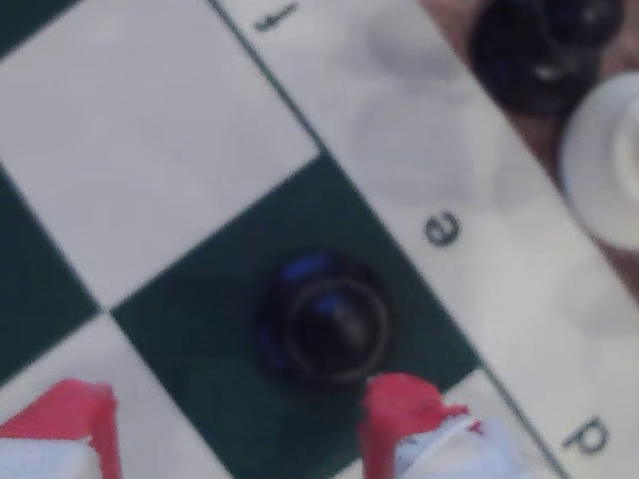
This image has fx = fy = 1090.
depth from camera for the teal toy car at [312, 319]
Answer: no teal toy car in this image
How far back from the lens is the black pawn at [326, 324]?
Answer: approximately 12 cm
